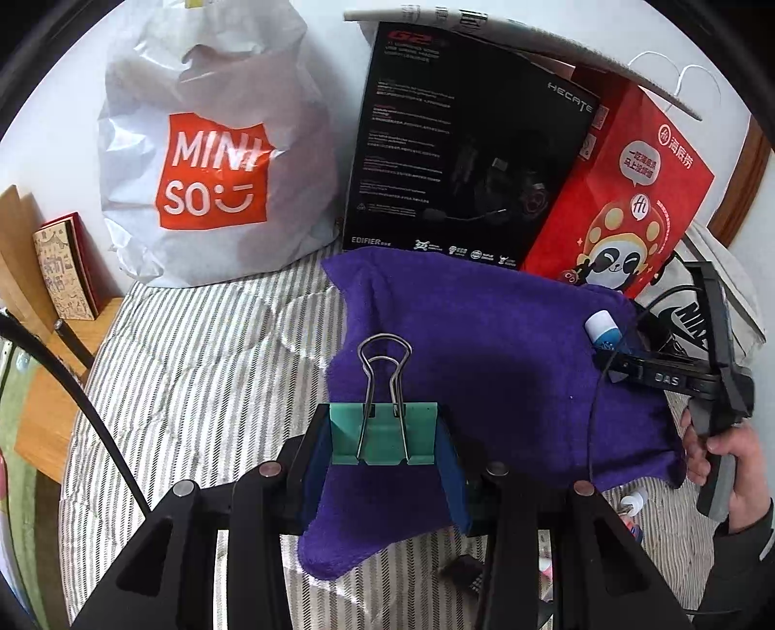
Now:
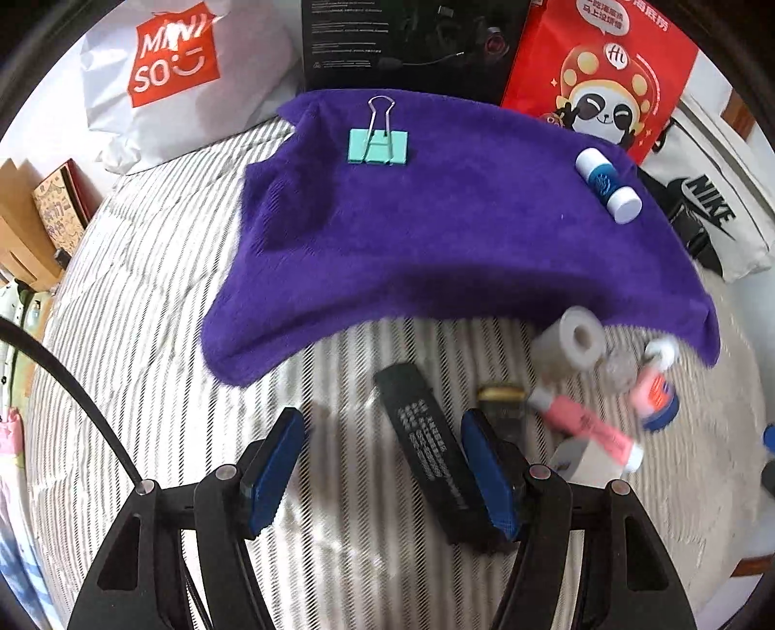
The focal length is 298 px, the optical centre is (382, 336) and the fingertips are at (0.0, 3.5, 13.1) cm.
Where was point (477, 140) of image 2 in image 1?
[504, 312]
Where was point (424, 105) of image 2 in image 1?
[462, 277]
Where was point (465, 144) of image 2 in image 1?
[492, 317]
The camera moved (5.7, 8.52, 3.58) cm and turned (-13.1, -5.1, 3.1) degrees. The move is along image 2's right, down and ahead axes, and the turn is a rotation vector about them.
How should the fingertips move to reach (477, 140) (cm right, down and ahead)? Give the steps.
Same point in image 1: (504, 312)
Lens distortion: too large to triangulate
Depth: about 21.7 cm
Right of the camera: about 8.6 cm
Down from the camera: about -17.8 cm
Offset = (right, down, depth) - fingertips = (8.6, -17.8, 21.7) - (0.0, 3.5, 13.1) = (8.6, -21.3, 8.6) cm
Between the fingers? no
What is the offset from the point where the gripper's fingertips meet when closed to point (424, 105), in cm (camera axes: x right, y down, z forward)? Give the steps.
Same point in image 1: (462, 277)
Lens distortion: too large to triangulate
Depth: about 20.2 cm
Right of the camera: about 3.7 cm
Down from the camera: about -20.4 cm
Offset = (right, down, depth) - fingertips = (3.7, -20.4, 20.2) - (0.0, 3.5, 13.1) = (3.7, -23.9, 7.1) cm
Between the fingers? no
